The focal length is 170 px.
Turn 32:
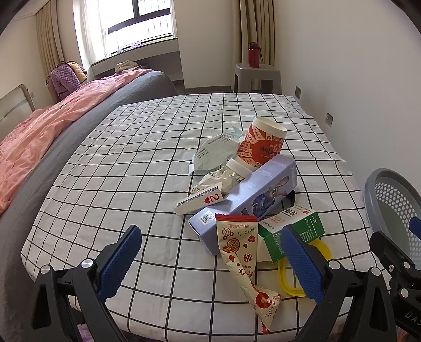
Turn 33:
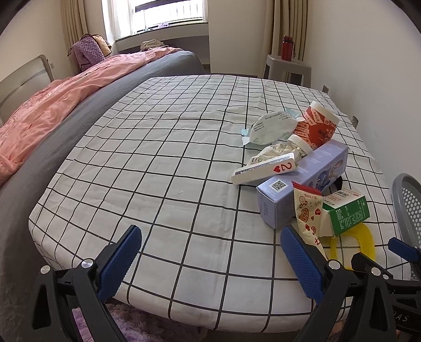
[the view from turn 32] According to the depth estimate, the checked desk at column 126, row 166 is 13.0 in from the camera.
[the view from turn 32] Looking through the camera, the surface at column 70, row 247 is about 7.5 in away.
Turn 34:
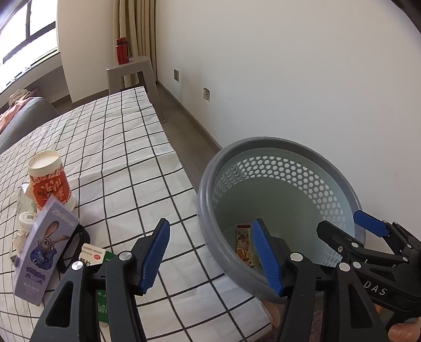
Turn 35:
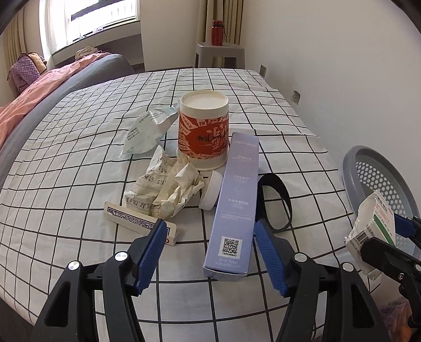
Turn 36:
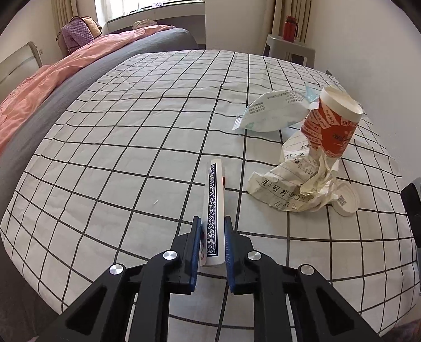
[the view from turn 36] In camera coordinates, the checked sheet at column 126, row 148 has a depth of 7.6 in.
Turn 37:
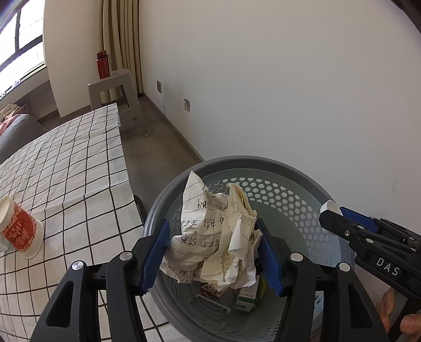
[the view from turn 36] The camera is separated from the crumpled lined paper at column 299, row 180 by 5.1 in.
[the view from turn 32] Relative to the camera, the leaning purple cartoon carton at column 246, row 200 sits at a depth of 7.0 in.
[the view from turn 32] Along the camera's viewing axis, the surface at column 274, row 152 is 9.1 in out.
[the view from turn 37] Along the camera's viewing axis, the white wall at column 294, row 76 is 12.3 in out.
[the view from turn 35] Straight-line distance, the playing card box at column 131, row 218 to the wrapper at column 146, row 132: 4.3 in.
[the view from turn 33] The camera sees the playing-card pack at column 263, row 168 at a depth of 7.4 in.
